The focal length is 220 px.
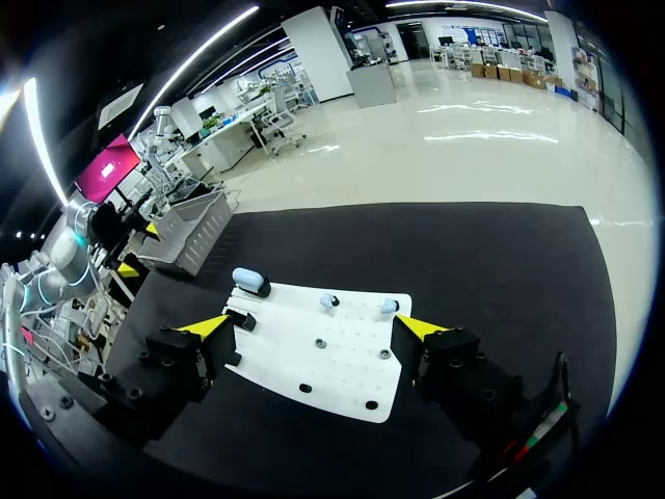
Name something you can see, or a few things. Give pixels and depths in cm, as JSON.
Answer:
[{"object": "board", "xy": [343, 364], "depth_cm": 22.7}]

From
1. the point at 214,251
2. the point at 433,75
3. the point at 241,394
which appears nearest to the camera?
the point at 241,394

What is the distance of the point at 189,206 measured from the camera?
638mm

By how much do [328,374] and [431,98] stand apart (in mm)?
4012

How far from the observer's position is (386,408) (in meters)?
0.175

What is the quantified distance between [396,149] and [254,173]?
6.577 ft

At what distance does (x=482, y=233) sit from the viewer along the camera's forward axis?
0.260 meters

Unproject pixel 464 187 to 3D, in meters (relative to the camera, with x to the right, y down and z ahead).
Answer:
(1.043, -0.399, 1.304)

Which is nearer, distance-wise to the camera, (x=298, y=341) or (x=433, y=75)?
(x=298, y=341)

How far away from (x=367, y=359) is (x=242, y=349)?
18.3cm

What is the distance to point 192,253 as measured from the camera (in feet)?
1.488

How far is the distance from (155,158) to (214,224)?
2.559 meters

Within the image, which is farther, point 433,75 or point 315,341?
point 433,75

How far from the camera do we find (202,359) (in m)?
0.069

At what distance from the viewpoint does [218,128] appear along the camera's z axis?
3472 mm

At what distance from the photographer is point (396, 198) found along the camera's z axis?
1.537 m

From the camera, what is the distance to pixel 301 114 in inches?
174.80

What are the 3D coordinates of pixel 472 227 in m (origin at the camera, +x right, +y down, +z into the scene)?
(0.230, -0.024, 0.275)
